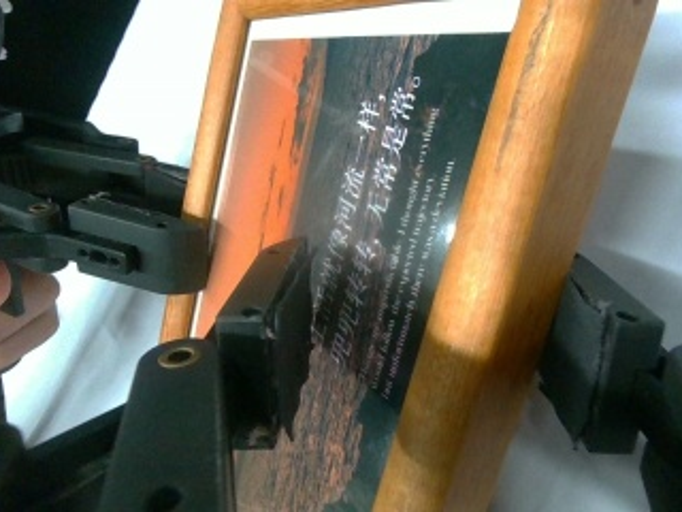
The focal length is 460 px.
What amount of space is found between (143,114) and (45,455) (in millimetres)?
343

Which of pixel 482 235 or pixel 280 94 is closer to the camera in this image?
pixel 482 235

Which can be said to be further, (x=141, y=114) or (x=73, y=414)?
(x=141, y=114)

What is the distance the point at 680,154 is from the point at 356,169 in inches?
2.96

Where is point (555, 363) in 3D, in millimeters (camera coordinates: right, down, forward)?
(36, 18, 75)

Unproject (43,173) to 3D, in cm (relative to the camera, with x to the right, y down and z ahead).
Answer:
(-11.3, -3.1, 18.3)

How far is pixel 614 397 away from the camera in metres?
0.066

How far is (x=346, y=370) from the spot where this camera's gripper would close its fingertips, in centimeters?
3.2

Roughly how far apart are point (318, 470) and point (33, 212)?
0.108m

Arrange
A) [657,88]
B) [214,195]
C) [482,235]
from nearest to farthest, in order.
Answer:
[482,235] → [657,88] → [214,195]

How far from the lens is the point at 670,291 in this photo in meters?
0.095

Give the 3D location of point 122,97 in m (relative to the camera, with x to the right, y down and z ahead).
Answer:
(-0.186, -0.136, 0.406)

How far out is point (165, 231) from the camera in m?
0.134

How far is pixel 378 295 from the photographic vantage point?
0.315 feet

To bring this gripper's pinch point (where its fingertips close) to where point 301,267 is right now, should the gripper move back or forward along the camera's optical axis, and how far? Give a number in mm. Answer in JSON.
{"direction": "back", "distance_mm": 20}

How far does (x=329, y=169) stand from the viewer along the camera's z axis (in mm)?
110

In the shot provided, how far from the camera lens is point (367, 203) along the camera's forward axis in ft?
0.281

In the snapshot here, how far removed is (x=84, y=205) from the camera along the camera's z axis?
0.140 meters

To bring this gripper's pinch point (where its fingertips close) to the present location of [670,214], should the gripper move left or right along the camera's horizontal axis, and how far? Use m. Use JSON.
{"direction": "right", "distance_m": 0.058}

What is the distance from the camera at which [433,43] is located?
0.249ft

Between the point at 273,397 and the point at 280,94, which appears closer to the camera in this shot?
the point at 273,397

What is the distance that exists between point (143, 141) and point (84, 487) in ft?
1.041

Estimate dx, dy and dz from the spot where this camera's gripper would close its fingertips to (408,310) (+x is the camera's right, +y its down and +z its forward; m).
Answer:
(-0.004, 0.004, -0.027)

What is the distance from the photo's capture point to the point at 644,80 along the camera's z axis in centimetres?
11.0

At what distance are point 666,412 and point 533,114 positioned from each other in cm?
4.5

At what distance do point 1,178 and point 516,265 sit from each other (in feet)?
0.615

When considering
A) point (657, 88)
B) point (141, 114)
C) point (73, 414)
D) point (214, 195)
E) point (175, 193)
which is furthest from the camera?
point (141, 114)
